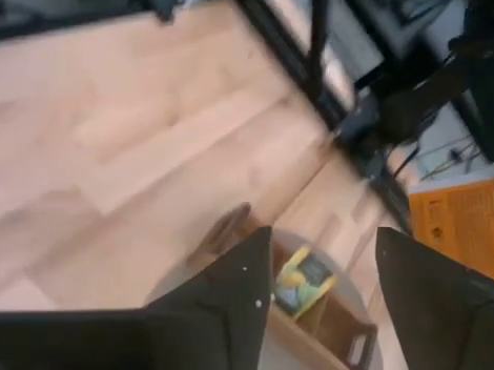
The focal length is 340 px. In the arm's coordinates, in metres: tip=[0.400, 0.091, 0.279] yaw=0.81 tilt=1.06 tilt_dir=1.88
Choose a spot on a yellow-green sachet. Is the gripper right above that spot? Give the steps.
Yellow-green sachet: at (302, 281)
Spot straight below the gripper: (98, 325)
Gap right in the picture: about 0.202 m
Gap up in the picture: about 0.062 m
Picture right, in the arm's axes = (cos(yaw), sin(yaw)) = (cos(0.81), sin(0.81)) = (0.689, 0.724)
Picture up, in the arm's axes = (-sin(yaw), cos(yaw)) = (-0.724, 0.689)
Move = gap right * picture right + gap up * picture up = 0.202 * (0.689, 0.724) + 0.062 * (-0.724, 0.689) = (0.094, 0.189) m
Target = tip + move = (0.400, 0.091) + (0.094, 0.189) = (0.494, 0.280) m
Length of the move = sqrt(0.094^2 + 0.189^2) = 0.211 m
Lined up (within 0.02 m)? 0.211 >= 0.02, so no
